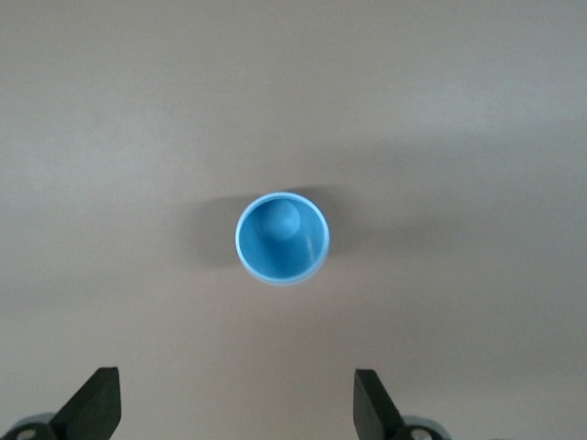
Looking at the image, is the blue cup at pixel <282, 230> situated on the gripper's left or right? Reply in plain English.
The lateral correction needed for the blue cup at pixel <282, 230> is to the right.
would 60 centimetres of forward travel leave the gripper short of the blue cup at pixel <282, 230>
No.
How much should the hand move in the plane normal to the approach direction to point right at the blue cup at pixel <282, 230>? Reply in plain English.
The sideways and vertical offset from the gripper's axis to the blue cup at pixel <282, 230> is 3.2 centimetres to the right and 5.2 centimetres up.
